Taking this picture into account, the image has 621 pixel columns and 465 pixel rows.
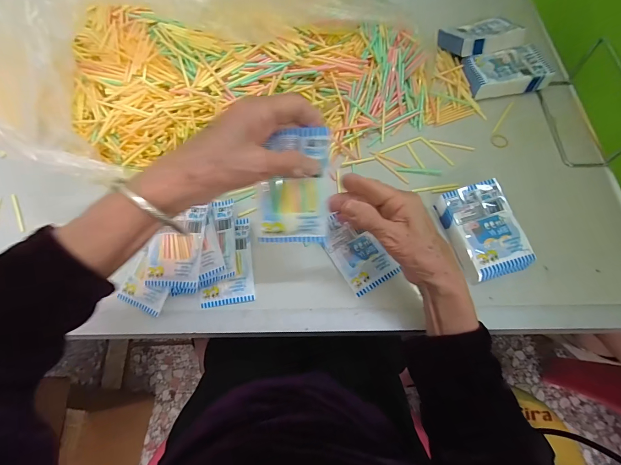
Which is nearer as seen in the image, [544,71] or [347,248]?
[347,248]

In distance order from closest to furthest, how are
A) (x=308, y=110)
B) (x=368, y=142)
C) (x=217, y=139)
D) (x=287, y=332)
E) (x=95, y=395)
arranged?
(x=217, y=139) → (x=308, y=110) → (x=287, y=332) → (x=368, y=142) → (x=95, y=395)

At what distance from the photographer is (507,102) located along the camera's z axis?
0.461 meters

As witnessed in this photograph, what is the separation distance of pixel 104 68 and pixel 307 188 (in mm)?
360

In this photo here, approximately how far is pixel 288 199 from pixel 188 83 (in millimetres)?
247

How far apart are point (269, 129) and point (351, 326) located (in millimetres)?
227

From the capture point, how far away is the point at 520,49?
476 millimetres

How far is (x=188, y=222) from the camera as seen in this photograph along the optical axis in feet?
1.240

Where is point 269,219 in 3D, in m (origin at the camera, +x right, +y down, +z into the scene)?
(-0.037, -0.012, 0.291)

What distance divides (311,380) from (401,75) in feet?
1.447

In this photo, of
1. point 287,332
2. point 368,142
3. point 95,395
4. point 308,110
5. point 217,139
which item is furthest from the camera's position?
point 95,395

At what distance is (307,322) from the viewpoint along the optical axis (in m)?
0.356

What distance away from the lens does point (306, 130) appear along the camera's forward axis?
259 millimetres

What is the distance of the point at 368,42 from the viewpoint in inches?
17.96

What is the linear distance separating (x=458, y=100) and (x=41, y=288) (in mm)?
515

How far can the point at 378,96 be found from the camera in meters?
0.454

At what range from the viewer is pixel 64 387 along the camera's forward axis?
1.830 feet

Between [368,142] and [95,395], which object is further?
[95,395]

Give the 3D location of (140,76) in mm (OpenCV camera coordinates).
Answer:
(-224, -205, 419)

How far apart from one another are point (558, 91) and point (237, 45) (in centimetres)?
46.9

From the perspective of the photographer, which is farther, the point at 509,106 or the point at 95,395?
the point at 95,395

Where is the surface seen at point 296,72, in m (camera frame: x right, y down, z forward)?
(-0.019, -0.217, 0.431)

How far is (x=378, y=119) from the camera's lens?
0.447 m
